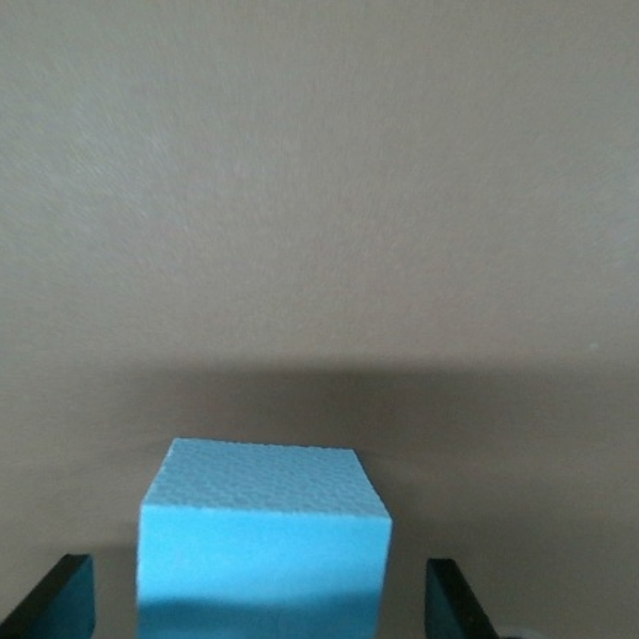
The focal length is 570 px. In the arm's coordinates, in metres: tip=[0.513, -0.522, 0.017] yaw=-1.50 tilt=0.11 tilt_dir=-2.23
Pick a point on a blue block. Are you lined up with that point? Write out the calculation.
Blue block: pixel (259, 575)
Going straight down, the gripper lands at: (261, 568)
Error right in the picture ≈ 0.000 m
Error up in the picture ≈ 0.016 m
Picture right, in the arm's axes = (cos(yaw), sin(yaw)) = (cos(-1.50), sin(-1.50)) = (0.071, -0.997)
Picture up, in the arm's axes = (-sin(yaw), cos(yaw)) = (0.997, 0.071)
Move = error right × picture right + error up × picture up = 0.000 × (0.071, -0.997) + 0.016 × (0.997, 0.071) = (0.016, 0.001) m
New position = tip + move = (0.513, -0.522) + (0.016, 0.001) = (0.529, -0.521) m
Length of the move = √(0.016² + 0.001²) = 0.016 m
Lined up (within 0.02 m)? 0.016 < 0.02, so yes
